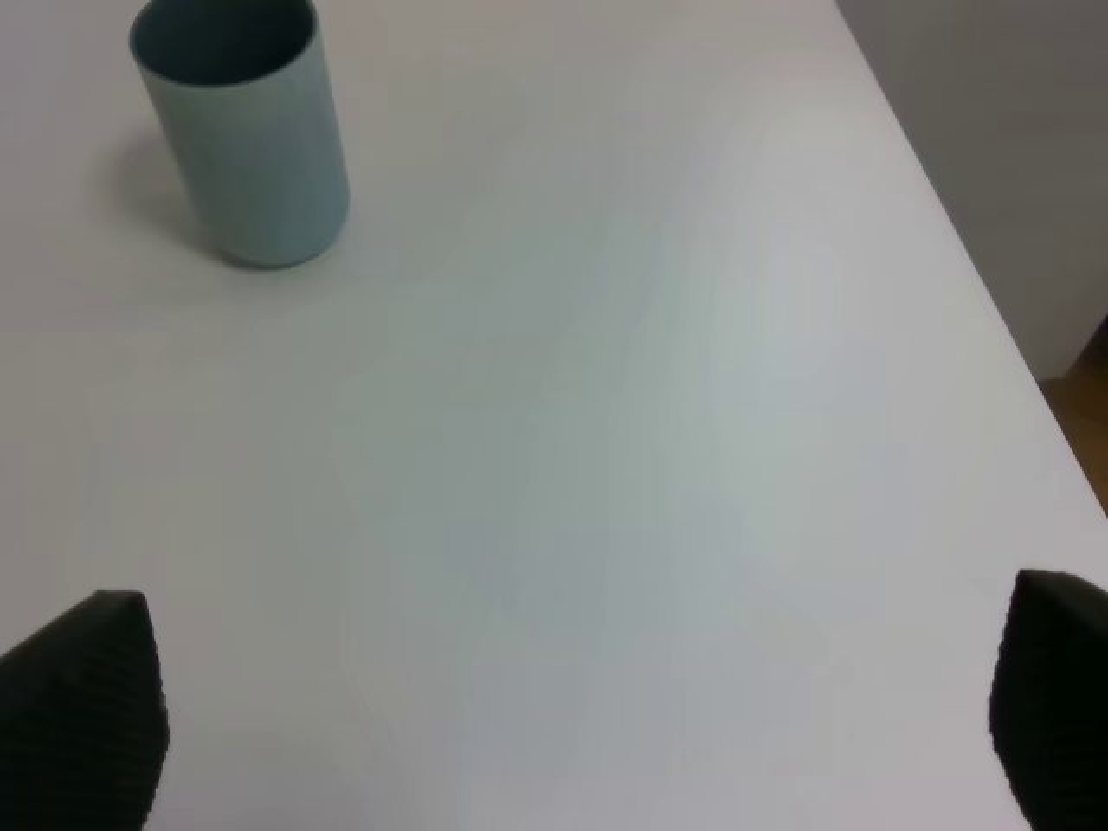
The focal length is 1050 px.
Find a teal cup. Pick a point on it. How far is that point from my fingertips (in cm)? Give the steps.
Where the fingertips would meet: pixel (579, 679), depth: about 12.0 cm
Teal cup: pixel (244, 130), depth: about 40.2 cm
Forward = object depth - fingertip depth = 40.2 - 12.0 = 28.2 cm
Right of the fingertips: about -12.1 cm
Down from the fingertips: about -13.8 cm
Distance = sqrt(forward^2 + right^2 + down^2) = sqrt(28.2^2 + (-12.1)^2 + (-13.8)^2) = 33.6 cm
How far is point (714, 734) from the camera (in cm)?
35.2
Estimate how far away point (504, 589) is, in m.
0.38
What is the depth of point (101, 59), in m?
0.56
